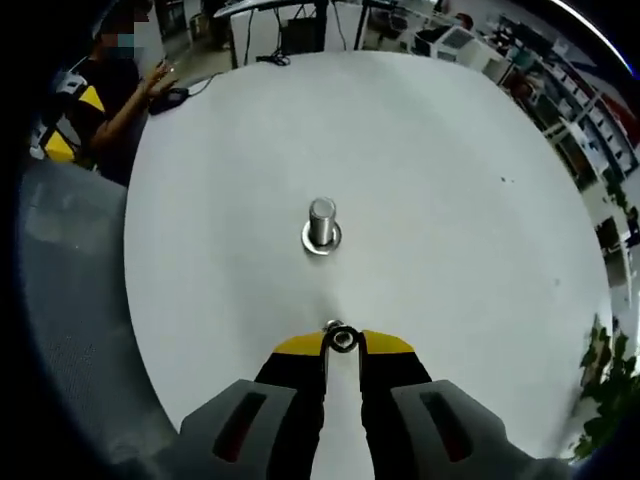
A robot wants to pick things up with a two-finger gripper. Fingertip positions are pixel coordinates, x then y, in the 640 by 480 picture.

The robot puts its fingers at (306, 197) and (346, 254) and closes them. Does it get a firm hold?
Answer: Yes

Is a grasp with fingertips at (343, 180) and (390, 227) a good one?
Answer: No

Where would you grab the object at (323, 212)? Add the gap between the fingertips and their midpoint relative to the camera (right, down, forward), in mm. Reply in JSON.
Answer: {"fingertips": [[296, 227], [345, 229]], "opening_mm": 39, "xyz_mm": [-12, -8, 168]}

